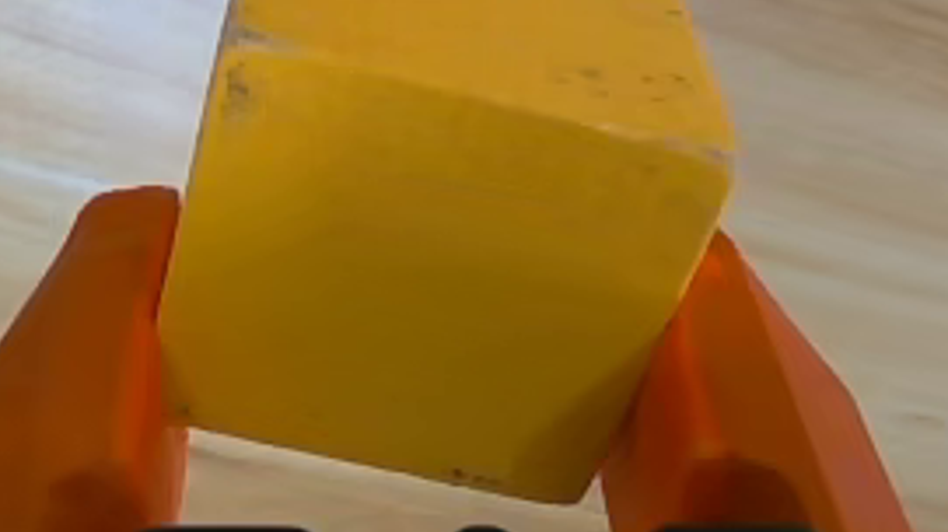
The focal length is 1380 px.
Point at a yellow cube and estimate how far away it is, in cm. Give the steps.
Location: (463, 166)
Edges: (200, 135), (701, 251)
Span in pixels = √((701 - 200)² + (251 - 135)²) = 514 px
Physical span ≈ 4.2 cm
Depth = focal length × physical span / span in pixels = 1380 × 4.2 / 514 = 11.3 cm
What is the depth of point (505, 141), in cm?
10.9
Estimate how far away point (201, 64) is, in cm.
28.3
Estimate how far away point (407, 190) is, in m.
0.112
